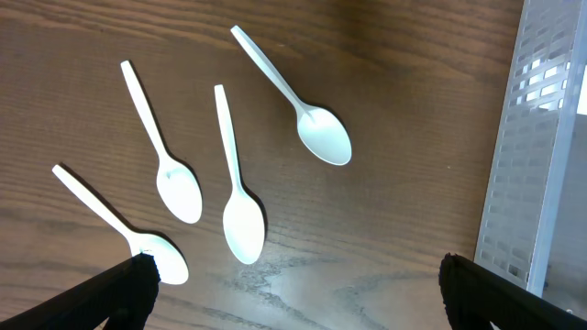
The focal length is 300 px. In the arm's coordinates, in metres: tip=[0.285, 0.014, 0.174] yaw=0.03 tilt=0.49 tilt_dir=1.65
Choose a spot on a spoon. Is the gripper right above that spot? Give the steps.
Spoon: at (178, 187)
Spot straight below the gripper: (300, 208)
Error right in the image ≈ -0.116 m
Error up in the image ≈ 0.020 m
Image right, in the arm's axes = (cos(yaw), sin(yaw)) = (cos(0.03), sin(0.03)) = (1.000, 0.030)
Image up, in the arm's axes = (-sin(yaw), cos(yaw)) = (-0.030, 1.000)
Move = error right × image right + error up × image up = -0.116 × (1.000, 0.030) + 0.020 × (-0.030, 1.000) = (-0.117, 0.017) m
Goal = tip + move = (0.285, 0.014) + (-0.117, 0.017) = (0.168, 0.031) m
Length of the move = √((-0.117)² + 0.017²) = 0.118 m
Lined up (within 0.02 m)? 0.118 ≥ 0.02, so no
